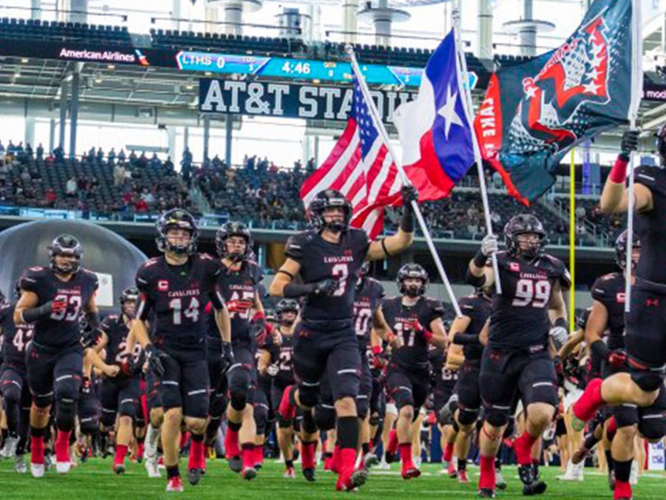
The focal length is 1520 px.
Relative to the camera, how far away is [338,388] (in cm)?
1198

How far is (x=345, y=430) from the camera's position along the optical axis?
11.8 meters

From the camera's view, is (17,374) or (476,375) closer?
(476,375)

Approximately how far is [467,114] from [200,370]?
3333 mm

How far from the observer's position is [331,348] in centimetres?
1225

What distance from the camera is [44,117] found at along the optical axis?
57829 mm

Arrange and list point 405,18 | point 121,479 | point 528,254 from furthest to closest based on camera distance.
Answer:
point 405,18 → point 121,479 → point 528,254

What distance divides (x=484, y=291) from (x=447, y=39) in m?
2.83

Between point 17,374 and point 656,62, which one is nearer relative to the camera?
point 17,374

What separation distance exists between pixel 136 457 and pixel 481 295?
740cm

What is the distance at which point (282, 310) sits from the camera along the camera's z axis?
19238 mm

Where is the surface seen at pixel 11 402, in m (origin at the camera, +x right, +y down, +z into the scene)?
(-3.47, 1.64, 16.50)

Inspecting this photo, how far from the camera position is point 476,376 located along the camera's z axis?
13731 mm

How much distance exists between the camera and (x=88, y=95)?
56.6m

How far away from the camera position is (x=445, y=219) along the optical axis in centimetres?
5121

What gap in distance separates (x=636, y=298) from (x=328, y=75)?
132 ft

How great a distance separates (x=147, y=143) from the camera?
61877 mm

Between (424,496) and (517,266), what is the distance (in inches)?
77.2

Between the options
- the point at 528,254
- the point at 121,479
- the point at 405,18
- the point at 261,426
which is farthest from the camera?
the point at 405,18

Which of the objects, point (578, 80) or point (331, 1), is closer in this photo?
point (578, 80)

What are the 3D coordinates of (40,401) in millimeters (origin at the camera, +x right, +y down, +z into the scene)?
(-2769, 1435, 14496)

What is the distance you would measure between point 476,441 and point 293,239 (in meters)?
17.4

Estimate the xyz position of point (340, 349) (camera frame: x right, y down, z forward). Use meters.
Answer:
(0.06, 0.80, 12.20)
